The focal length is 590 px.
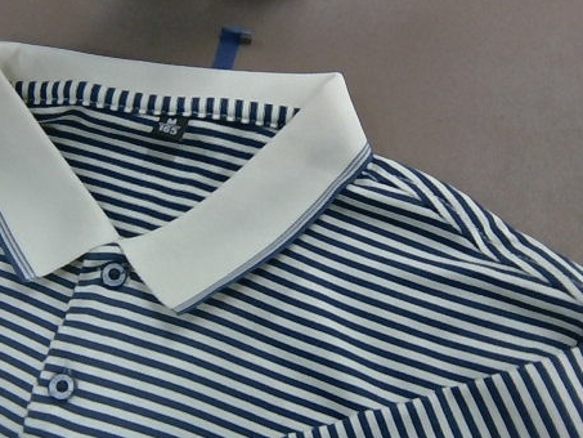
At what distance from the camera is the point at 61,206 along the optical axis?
0.26m

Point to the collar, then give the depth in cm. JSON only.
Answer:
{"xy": [166, 179], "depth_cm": 27.1}

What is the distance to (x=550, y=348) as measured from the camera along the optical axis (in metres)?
0.24

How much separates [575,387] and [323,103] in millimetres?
153

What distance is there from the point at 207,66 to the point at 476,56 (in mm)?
128

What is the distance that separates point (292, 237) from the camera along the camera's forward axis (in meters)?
0.25

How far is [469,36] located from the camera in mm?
289

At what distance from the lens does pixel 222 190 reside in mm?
263

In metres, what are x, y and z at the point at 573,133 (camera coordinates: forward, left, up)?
(0.274, -0.125, 0.038)

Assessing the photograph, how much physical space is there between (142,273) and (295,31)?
139mm

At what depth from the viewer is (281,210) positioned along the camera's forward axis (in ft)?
0.85

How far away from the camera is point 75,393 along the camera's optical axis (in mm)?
234

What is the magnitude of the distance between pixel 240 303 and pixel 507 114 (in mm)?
148

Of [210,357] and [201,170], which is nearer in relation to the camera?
[210,357]

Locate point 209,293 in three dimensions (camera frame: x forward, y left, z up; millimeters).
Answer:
(243, 34, -31)

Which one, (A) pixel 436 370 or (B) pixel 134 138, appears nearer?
(A) pixel 436 370

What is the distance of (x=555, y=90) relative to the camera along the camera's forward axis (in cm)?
28.0
